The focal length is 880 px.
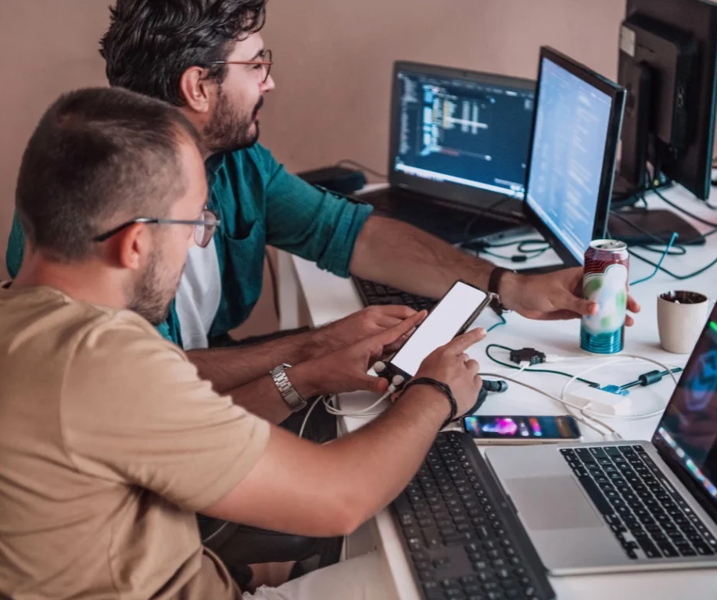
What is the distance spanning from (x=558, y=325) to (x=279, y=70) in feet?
4.34

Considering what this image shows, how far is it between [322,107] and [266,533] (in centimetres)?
153

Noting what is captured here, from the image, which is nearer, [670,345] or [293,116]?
[670,345]

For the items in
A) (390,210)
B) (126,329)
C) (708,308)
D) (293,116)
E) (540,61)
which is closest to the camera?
(126,329)

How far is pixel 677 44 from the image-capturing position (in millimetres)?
1760

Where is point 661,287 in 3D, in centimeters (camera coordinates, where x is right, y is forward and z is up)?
(60, 174, 2)

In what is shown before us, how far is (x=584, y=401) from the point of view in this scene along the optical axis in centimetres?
133

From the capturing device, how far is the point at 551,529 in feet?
3.46

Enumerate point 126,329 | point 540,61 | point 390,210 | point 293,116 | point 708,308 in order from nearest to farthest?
point 126,329, point 708,308, point 540,61, point 390,210, point 293,116

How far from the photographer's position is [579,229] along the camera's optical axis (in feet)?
5.34

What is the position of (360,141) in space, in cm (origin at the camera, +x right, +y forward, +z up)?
(0, 271, 49)

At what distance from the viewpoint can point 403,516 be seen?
1.09 m

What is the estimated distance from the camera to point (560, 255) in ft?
5.73

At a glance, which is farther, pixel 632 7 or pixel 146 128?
pixel 632 7

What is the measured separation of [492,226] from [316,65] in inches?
33.1

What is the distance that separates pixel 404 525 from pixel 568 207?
33.1 inches

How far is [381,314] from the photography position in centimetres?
153

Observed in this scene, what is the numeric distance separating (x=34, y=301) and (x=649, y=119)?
1483 millimetres

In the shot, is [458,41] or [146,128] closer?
[146,128]

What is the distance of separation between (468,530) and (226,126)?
1011 mm

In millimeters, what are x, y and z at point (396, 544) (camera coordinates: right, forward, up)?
(45, 1066, -296)

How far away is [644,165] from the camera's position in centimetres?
205

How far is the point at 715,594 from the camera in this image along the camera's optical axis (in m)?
0.95
